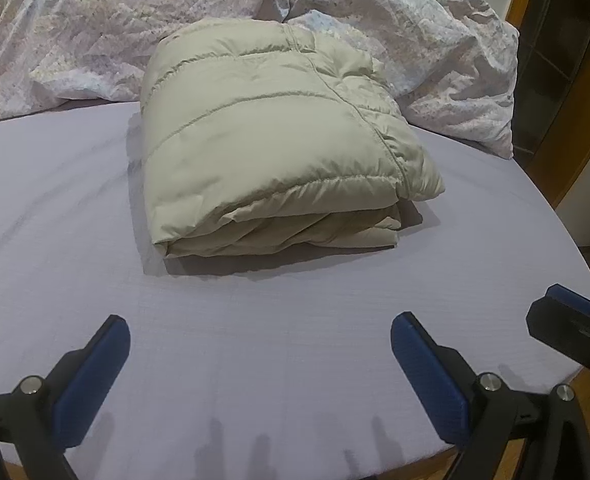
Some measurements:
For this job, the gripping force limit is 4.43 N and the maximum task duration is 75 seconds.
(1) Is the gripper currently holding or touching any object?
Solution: The gripper does not appear to be holding anything, as the space between its fingers is empty.
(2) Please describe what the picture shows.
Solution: The picture shows a folded, pale beige-green padded item resting on a lavender surface, with crumpled pale fabric behind it and dark gripper fingers with blue pads in the foreground.
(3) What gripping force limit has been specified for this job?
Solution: 4.43 N.
(4) Estimate the extra distance from the camera to the surface at x=335, y=349 compared with the surface at x=401, y=342. (Unit: centimeters) Just the number.
Solution: 13.2
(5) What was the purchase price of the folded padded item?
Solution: The price of the folded padded item cannot be determined from the photo.
